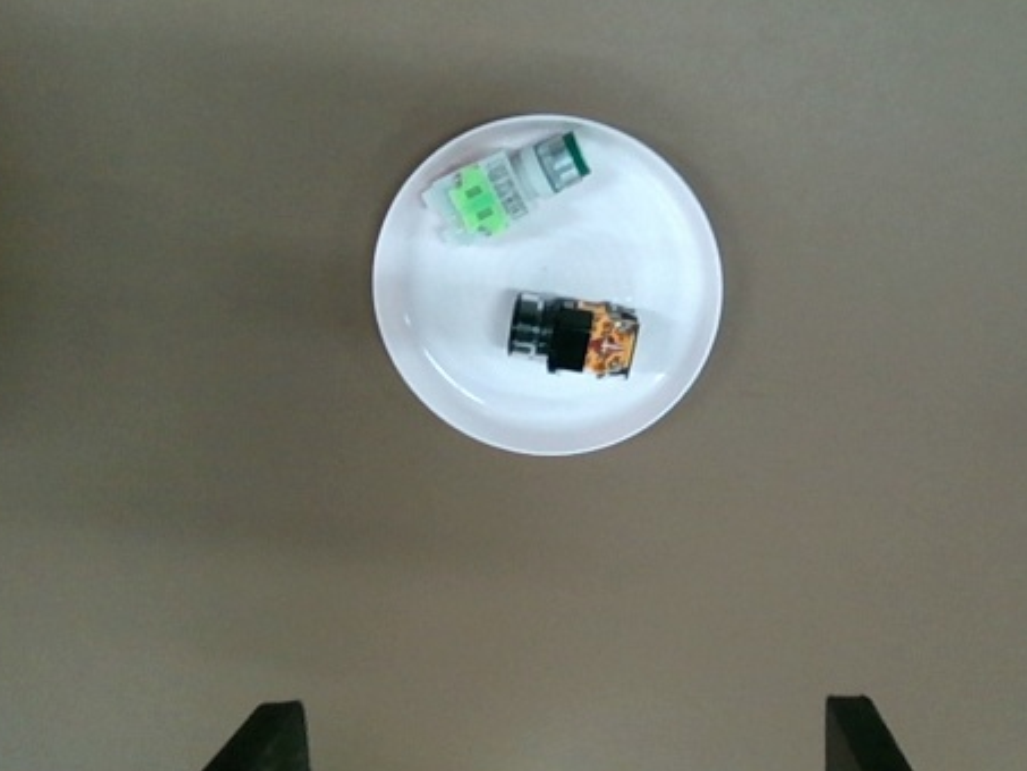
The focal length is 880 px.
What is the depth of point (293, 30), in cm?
43.4
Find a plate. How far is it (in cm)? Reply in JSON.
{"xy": [626, 239], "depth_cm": 47.0}
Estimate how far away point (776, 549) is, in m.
0.541
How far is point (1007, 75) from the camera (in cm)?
44.6
